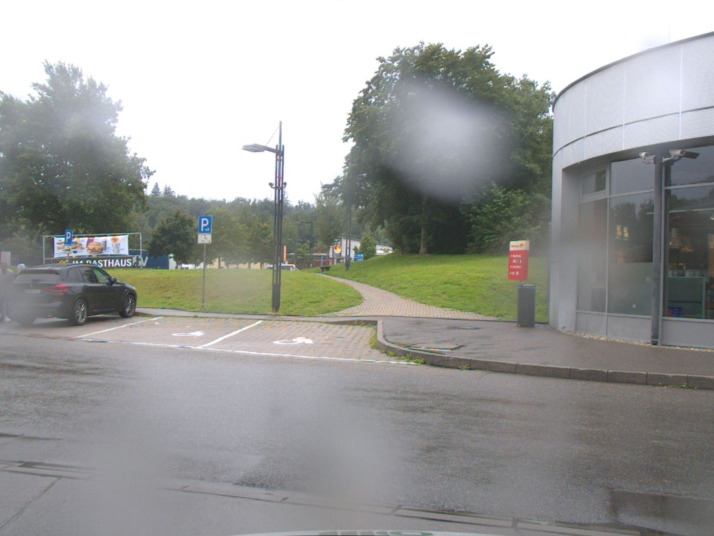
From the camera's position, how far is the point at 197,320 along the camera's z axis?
2103 cm

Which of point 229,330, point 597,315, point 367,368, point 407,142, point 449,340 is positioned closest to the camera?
point 367,368

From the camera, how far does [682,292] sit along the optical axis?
47.5 ft

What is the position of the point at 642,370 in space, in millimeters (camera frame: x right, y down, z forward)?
(4038, 1371, 10305)

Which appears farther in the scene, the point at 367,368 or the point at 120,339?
the point at 120,339

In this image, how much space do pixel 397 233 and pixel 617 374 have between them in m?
44.4

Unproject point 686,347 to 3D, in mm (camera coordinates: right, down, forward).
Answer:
(6129, 1416, 13606)

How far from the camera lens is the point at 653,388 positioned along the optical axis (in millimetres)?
9666

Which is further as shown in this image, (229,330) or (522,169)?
(522,169)

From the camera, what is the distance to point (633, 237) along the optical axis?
22.0 meters

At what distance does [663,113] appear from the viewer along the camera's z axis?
13.8 metres

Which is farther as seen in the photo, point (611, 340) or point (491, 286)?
point (491, 286)

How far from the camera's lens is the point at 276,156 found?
75.7 ft

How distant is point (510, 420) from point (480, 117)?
35.9 m

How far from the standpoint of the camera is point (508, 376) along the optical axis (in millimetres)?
10377

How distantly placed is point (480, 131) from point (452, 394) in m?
33.6

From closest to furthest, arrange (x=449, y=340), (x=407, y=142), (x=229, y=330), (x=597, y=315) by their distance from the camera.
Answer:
(x=449, y=340) → (x=597, y=315) → (x=229, y=330) → (x=407, y=142)

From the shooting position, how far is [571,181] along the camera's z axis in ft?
56.1

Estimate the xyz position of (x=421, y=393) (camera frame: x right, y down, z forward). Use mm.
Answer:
(795, 1472, 8931)

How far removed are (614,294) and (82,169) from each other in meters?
42.9

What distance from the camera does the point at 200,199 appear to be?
25.0m

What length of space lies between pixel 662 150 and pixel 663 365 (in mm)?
5184

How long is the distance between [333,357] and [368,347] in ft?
4.74
